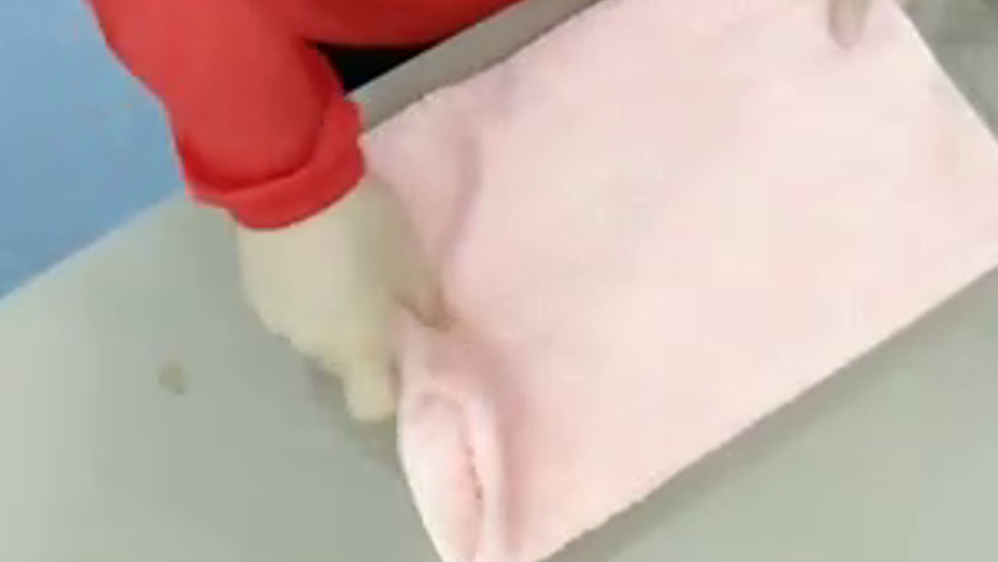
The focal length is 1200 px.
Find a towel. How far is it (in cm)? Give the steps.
Location: (708, 229)
Opposite edges: (525, 44), (767, 416)
Apparent size = √((767 − 525)² + (416 − 44)²) = 444 px
True size ≈ 25.7 cm
Distance from the camera = focal length × true size ÷ apparent size = 1200 × 25.7 ÷ 444 = 69.5 cm
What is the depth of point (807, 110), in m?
0.668
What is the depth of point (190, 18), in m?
0.503
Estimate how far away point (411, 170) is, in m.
0.678
